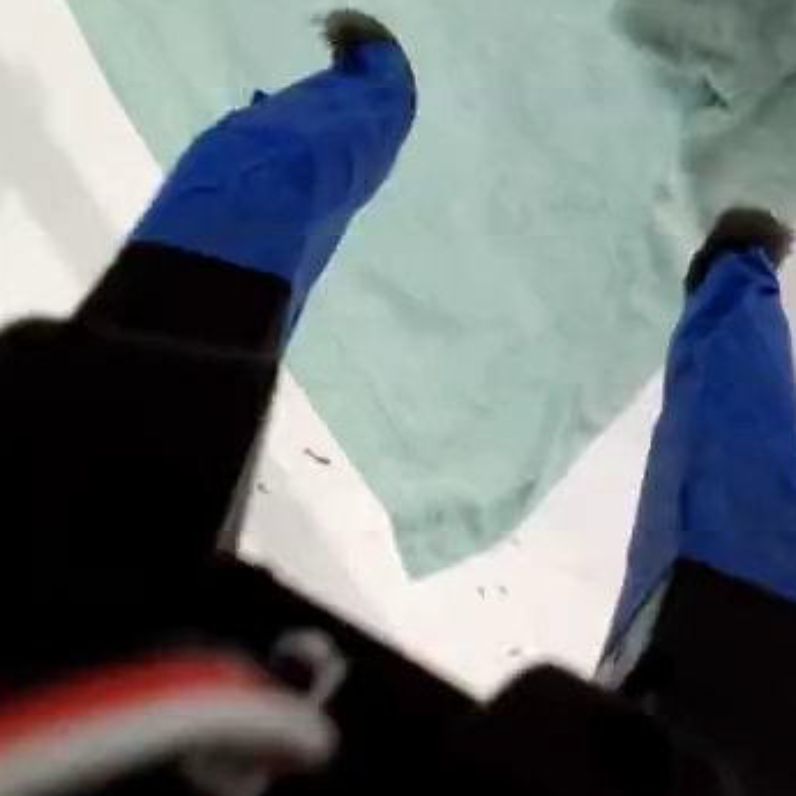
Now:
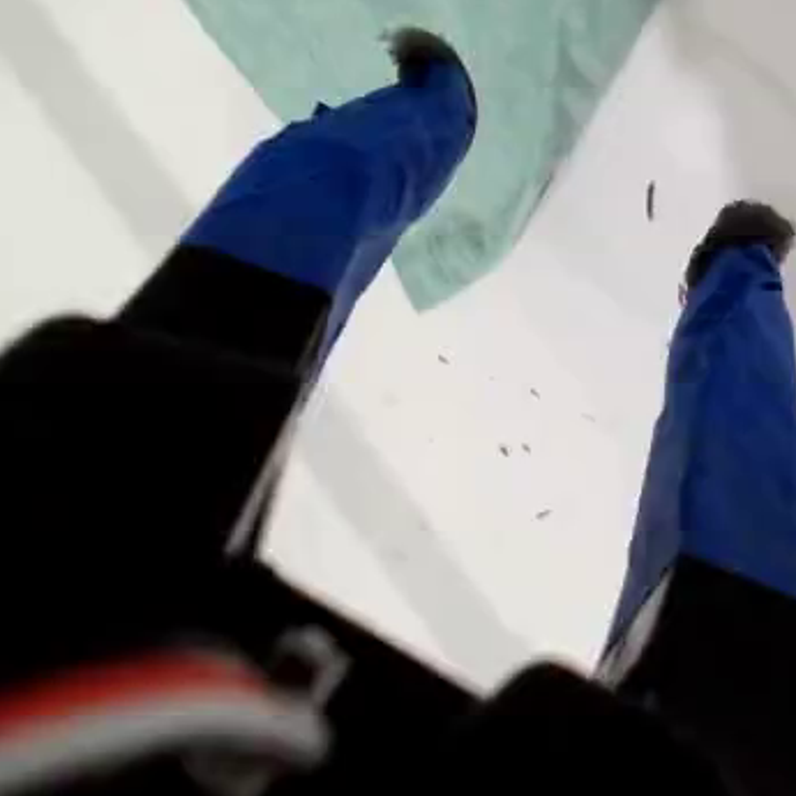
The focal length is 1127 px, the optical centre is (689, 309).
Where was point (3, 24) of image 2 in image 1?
[19, 162]
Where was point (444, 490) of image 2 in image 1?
[420, 623]
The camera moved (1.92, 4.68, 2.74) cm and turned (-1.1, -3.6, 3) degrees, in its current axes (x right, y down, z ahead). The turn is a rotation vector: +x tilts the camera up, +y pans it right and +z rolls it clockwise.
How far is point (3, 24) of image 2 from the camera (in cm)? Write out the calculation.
Match in image 1: (19, 162)
Lens distortion: too large to triangulate
Depth ≈ 37.4 cm
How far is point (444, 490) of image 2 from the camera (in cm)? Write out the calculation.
Match in image 1: (420, 623)
Lens distortion: small
Without the rotation = (420, 623) rotated by (1.1, 3.6, -3) degrees = (511, 608)
Shift in y = 608 - 490 = 118 px
Pixels from centre = 608 - 309 = 299 px
Depth = (focal length · move down - pixels from centre · move ahead) / shift = (1127 · 4.68 - 299 · 2.74) / 118 = (5274.36 - 819.26) / 118 = 4455.1 / 118 = 37.8 cm
